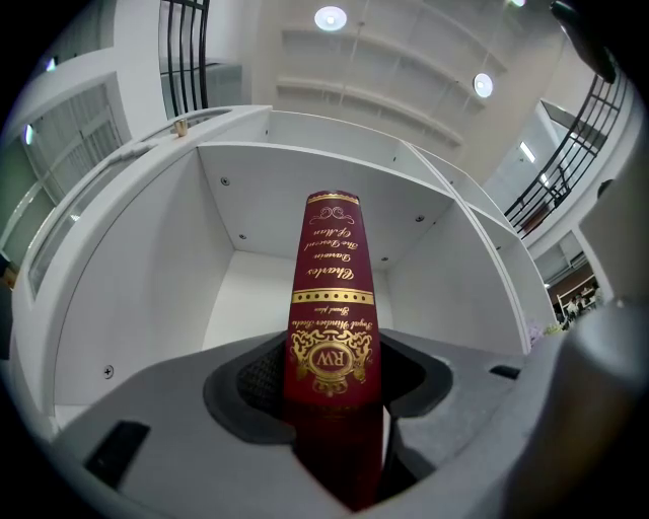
> Assess if pixel <431, 157> is at a larger distance from the camera than pixel <348, 190>.
yes
> Not the pixel distance, the real one: how far is pixel <236, 228> from pixel <399, 152>, in cm? A rough figure will do.
47
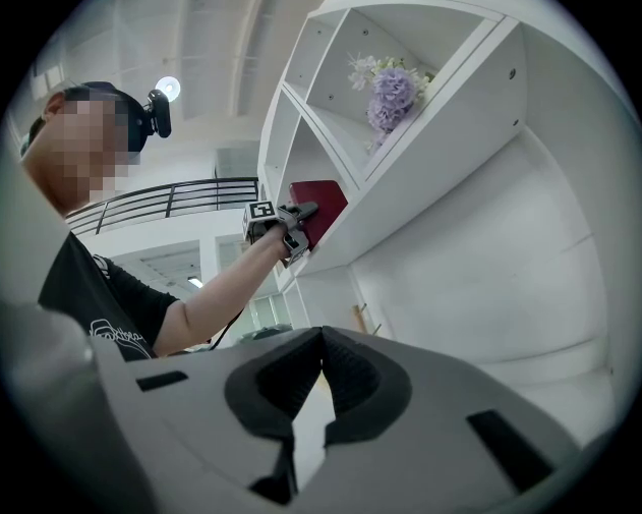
> Assess if pixel <455, 225> is at a larger distance from the camera than pixel <407, 163>.
yes
> Not the pixel distance, the real one: how far is pixel <378, 192> from pixel <407, 163>, in cm? A rough figure will do.
6
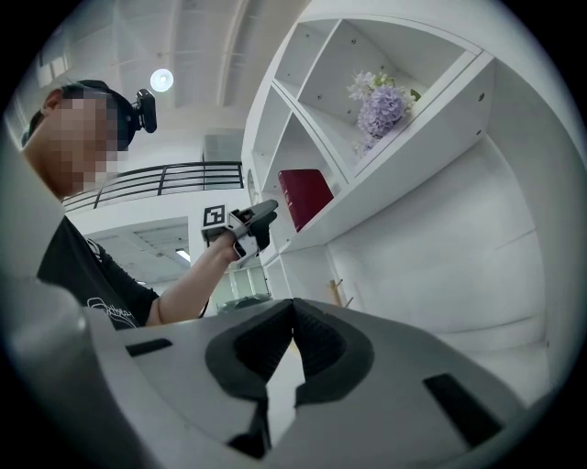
> Assess if pixel <266, 205> is at a larger distance from the camera than pixel <406, 135>.
yes
> Not the pixel distance, the real one: how far is pixel <406, 135> from pixel <218, 169>, in cm? A rough figure will do.
320
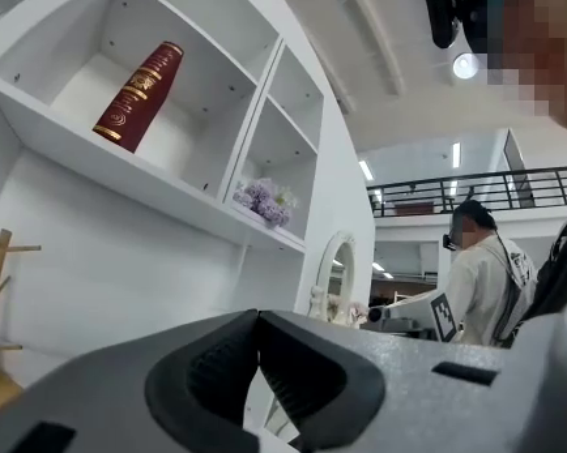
> Assess if pixel <80, 272> is at a larger distance from the camera than pixel <237, 295>.
no
> Not the pixel distance, the real one: how far is pixel <250, 174> from pixel <158, 135>, in cm? A rough figure will do.
34
